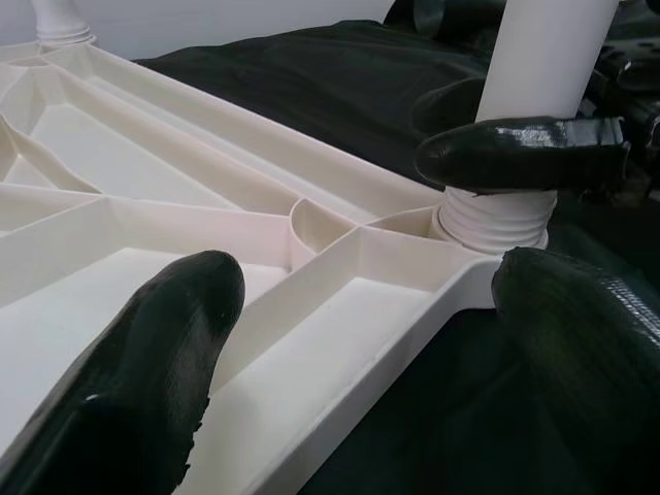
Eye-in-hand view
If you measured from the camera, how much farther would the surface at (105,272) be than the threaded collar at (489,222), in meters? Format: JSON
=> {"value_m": 0.03}
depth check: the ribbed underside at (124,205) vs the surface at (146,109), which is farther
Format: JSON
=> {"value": "surface at (146,109)"}
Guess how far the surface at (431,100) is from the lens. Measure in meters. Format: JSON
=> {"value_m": 0.19}
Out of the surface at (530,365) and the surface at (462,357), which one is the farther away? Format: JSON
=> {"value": "surface at (462,357)"}
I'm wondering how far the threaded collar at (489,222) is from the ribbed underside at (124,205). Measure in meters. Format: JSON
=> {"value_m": 0.15}
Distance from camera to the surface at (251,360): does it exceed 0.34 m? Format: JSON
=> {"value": false}
